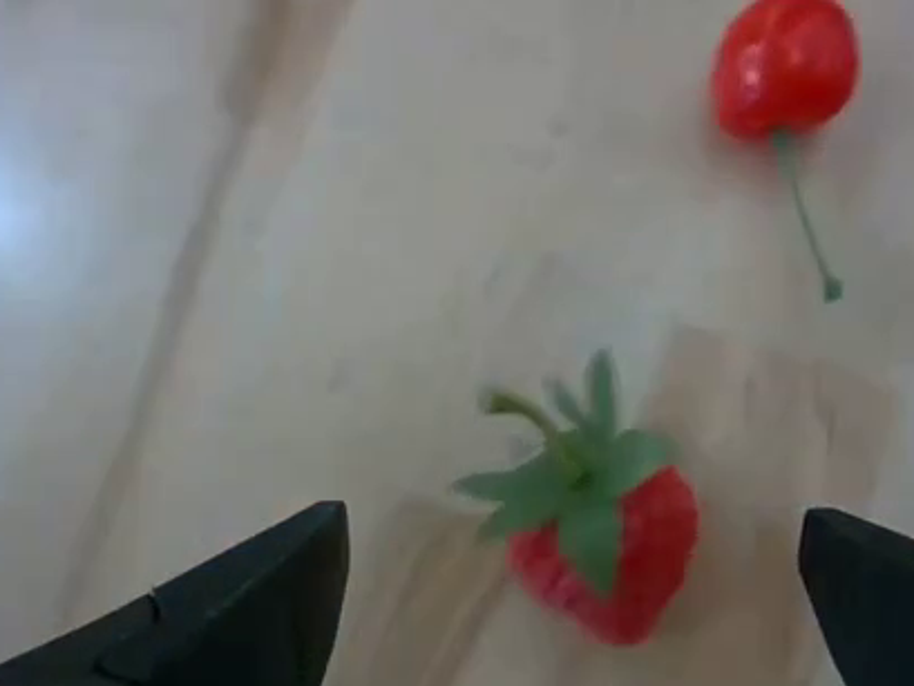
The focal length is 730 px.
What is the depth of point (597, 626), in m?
0.116
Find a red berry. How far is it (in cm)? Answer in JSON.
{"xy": [617, 615], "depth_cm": 11.5}
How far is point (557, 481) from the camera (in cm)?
11.5
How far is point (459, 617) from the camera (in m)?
0.139
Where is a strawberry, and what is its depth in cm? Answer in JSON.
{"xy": [597, 510], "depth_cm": 10.9}
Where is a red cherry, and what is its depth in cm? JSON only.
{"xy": [785, 63], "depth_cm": 12.3}
